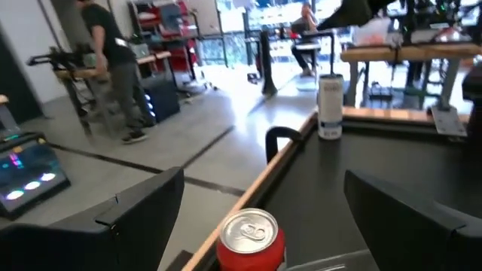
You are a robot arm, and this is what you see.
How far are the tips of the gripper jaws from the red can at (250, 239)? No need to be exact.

~13 cm

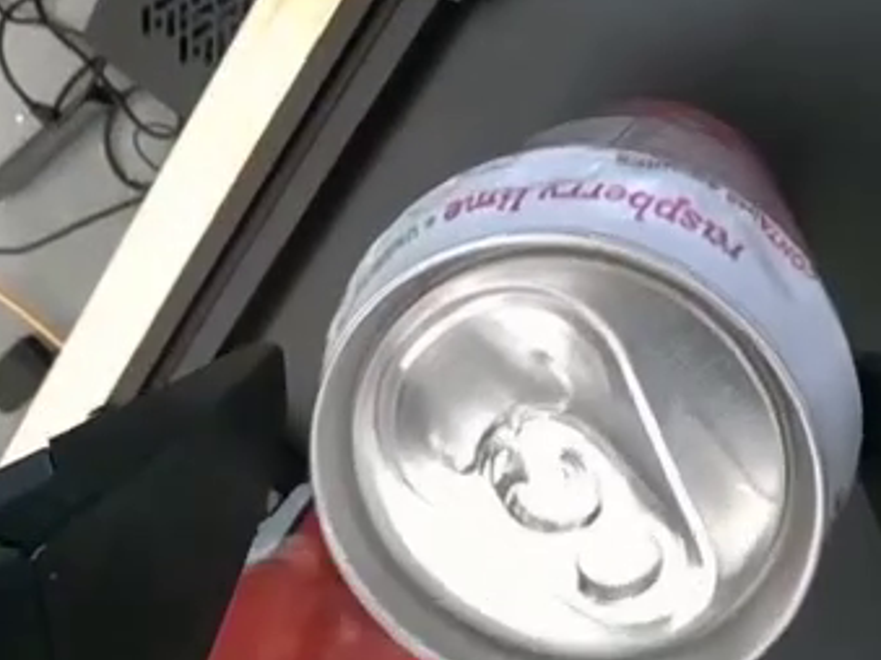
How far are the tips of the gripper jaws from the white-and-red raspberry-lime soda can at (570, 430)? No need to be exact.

~3 cm

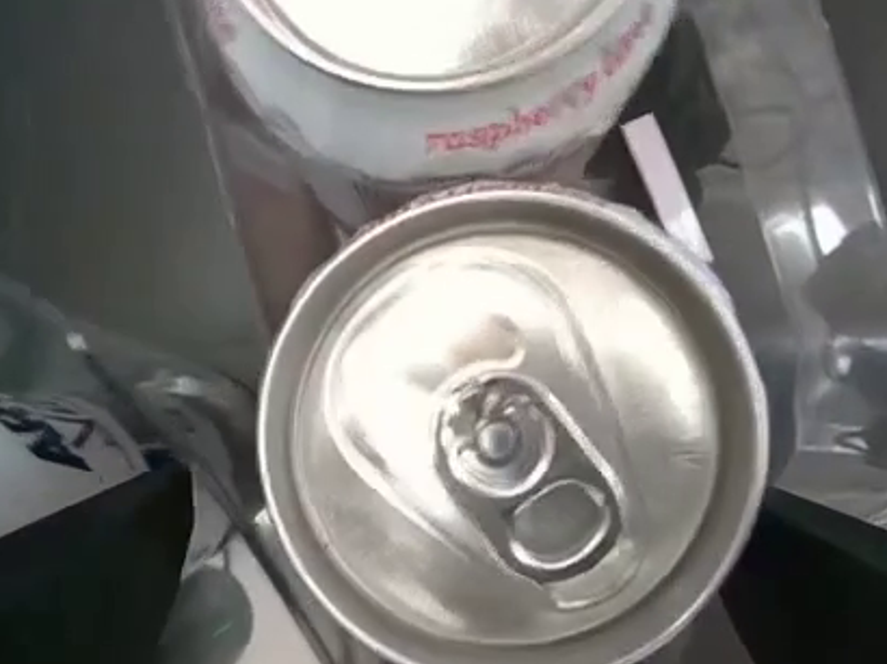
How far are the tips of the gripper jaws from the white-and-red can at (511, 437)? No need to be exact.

~2 cm

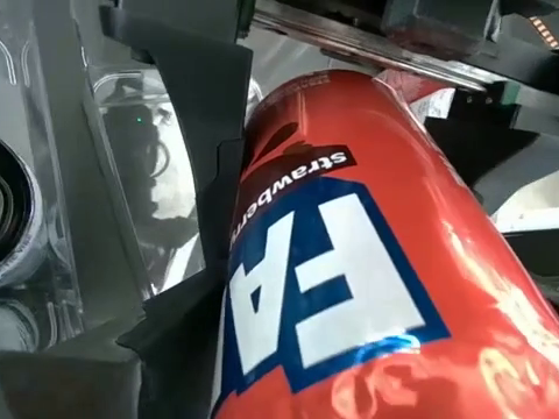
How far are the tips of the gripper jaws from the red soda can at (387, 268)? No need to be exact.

~5 cm

